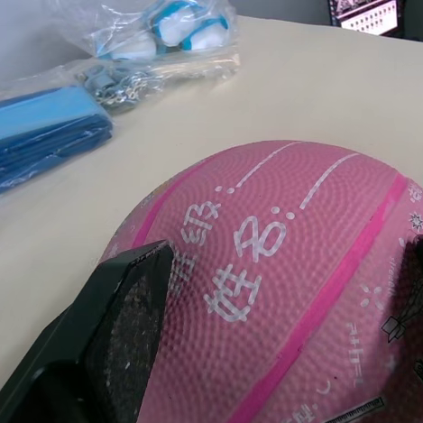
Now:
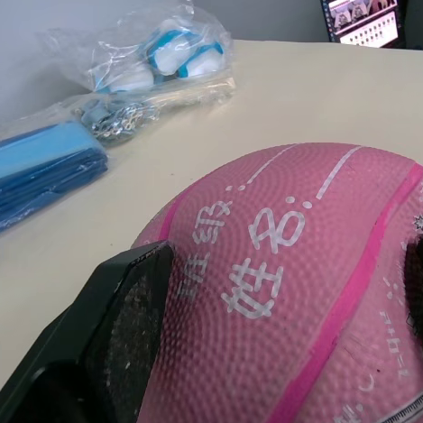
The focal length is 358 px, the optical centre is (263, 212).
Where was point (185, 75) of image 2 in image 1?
[188, 47]
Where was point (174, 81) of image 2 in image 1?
[178, 53]
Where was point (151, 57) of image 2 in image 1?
[155, 26]
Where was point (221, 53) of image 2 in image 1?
[226, 28]
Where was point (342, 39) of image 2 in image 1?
[343, 23]
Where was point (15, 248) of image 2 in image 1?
[20, 208]
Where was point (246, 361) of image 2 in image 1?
moved
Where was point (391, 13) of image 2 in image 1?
[393, 2]
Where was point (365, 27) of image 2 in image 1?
[366, 13]
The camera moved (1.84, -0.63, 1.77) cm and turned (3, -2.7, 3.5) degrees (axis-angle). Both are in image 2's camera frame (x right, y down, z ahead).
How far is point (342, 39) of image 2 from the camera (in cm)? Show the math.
Same point in image 1: (343, 23)
Lens distortion: small
Corrected for the turn = (343, 23) rotated by (-3, 2.7, -3.5) degrees = (348, 40)
Shift in x = 348 - 342 = 6 px, too small to triangulate
Depth ≈ 90.4 cm
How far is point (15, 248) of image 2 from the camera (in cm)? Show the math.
Same point in image 1: (20, 208)
Lens distortion: too large to triangulate
Depth ≈ 35.5 cm
